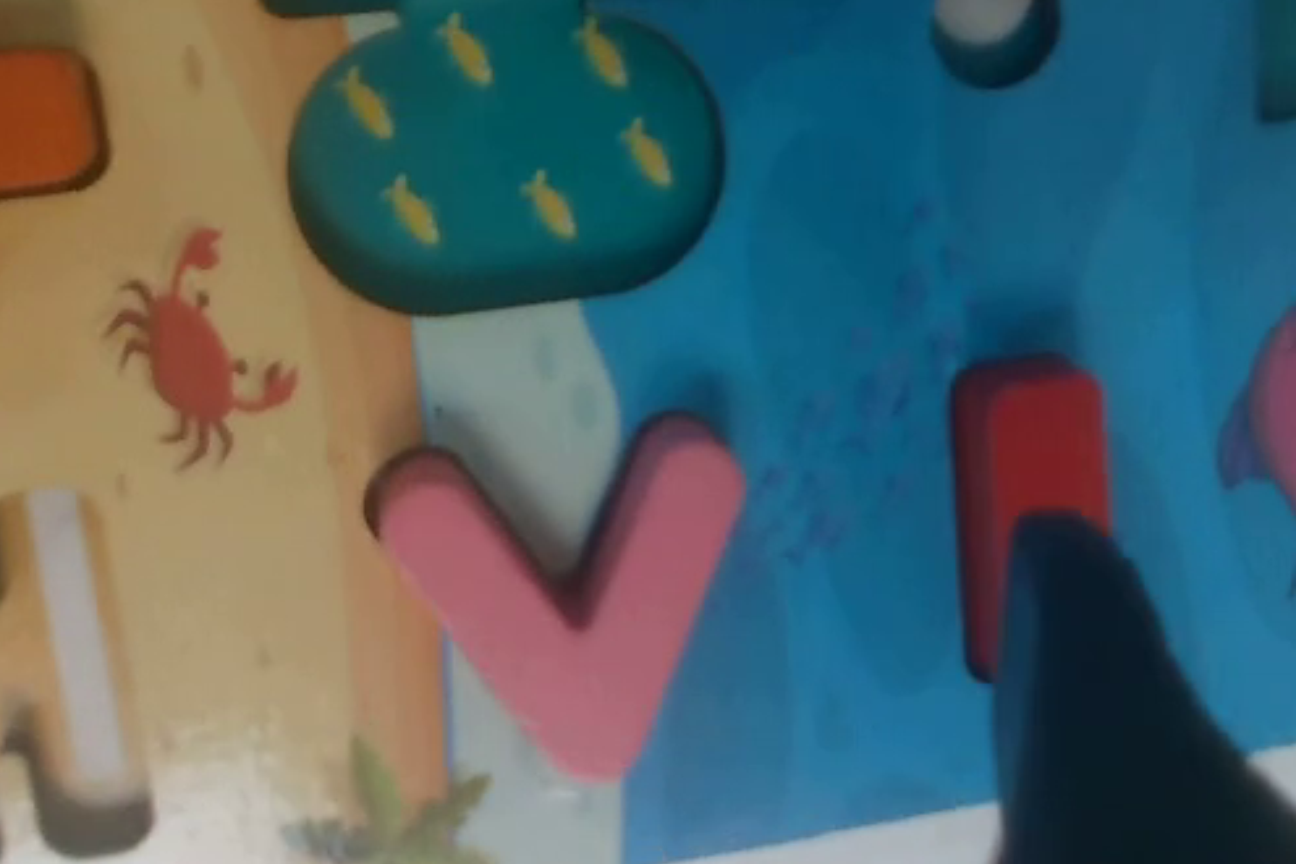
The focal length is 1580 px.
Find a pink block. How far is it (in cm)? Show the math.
Pixel: (579, 661)
Opposite edges: (466, 653), (723, 450)
Span in pixels = √((723 − 466)² + (653 − 450)²) = 328 px
Physical span ≈ 3.2 cm
Distance = focal length × physical span ÷ span in pixels = 1580 × 3.2 ÷ 328 = 15.4 cm
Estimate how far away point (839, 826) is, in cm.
17.3
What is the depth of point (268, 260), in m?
0.149
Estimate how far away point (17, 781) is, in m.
0.153
